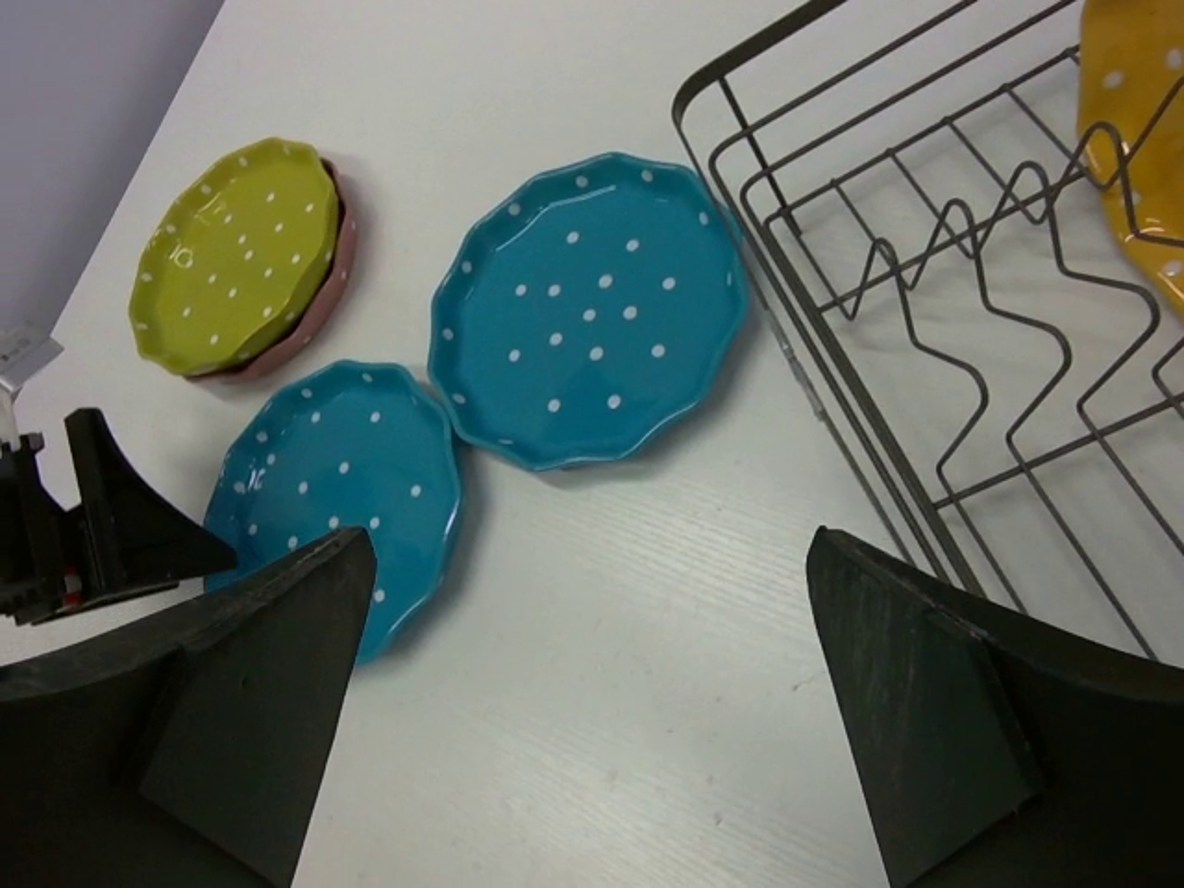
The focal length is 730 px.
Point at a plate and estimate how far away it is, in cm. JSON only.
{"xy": [589, 304], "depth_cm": 42.5}
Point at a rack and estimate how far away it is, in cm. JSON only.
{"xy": [992, 359], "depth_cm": 33.6}
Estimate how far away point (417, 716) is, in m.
0.397
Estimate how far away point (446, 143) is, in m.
0.527
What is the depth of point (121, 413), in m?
0.583
